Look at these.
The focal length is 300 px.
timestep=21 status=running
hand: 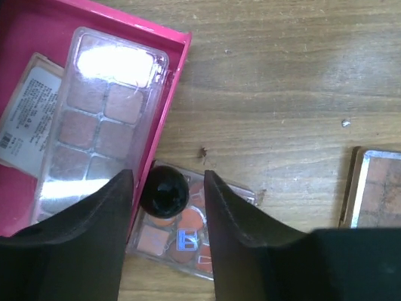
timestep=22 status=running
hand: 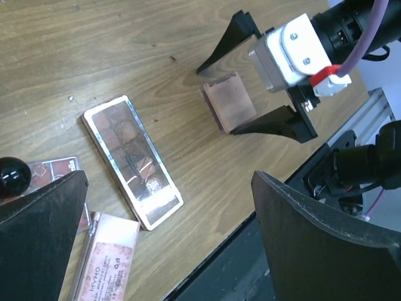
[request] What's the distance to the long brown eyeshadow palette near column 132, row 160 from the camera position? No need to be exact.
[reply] 29 centimetres
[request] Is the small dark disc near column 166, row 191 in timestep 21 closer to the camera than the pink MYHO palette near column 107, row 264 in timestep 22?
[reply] yes
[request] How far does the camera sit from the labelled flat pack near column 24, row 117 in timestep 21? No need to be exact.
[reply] 17 centimetres
